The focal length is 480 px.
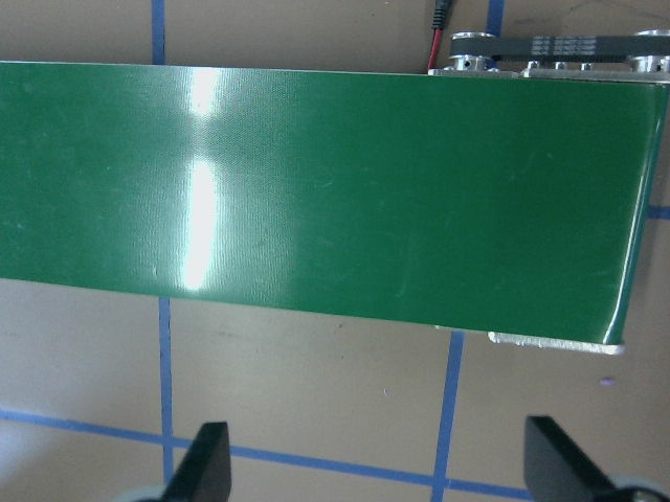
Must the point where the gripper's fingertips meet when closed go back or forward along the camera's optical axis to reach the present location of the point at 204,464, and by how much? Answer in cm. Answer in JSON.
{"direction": "back", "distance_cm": 4.1}

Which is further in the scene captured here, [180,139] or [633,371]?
[633,371]

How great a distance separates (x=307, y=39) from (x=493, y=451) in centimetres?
35.2

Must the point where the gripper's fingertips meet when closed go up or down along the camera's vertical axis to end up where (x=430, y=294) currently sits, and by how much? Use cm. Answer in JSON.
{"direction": "up", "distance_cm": 3.1}

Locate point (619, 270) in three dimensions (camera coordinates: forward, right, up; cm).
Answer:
(28.2, 16.3, -1.3)

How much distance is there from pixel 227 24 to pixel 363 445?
351 millimetres

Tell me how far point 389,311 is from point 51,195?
0.24m

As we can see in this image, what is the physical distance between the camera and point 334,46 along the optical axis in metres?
0.34

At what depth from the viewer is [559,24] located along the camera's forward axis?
31.9 cm

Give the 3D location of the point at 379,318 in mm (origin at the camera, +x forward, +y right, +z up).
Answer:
(309, 24, -45)

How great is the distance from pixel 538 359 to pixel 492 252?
0.431 feet

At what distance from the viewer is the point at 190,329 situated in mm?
414

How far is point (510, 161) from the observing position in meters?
0.28

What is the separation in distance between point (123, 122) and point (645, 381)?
414 mm

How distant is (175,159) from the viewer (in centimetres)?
30.8

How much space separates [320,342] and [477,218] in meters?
0.17

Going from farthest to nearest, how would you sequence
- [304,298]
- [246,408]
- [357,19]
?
[246,408] → [357,19] → [304,298]

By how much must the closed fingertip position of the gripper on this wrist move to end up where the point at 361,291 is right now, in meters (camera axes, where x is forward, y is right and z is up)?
(0.147, 0.002, 0.032)

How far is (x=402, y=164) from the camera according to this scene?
287mm

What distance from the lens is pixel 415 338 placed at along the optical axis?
0.38m

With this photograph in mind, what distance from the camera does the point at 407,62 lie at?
13.31 inches

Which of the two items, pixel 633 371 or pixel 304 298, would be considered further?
pixel 633 371

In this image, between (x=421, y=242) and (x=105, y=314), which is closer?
(x=421, y=242)

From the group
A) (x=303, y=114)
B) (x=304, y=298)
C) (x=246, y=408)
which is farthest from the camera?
(x=246, y=408)

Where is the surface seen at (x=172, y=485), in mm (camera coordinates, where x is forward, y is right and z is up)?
(111, -39, -55)

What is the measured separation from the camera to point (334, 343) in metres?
0.40

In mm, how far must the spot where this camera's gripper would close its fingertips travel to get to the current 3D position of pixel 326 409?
263
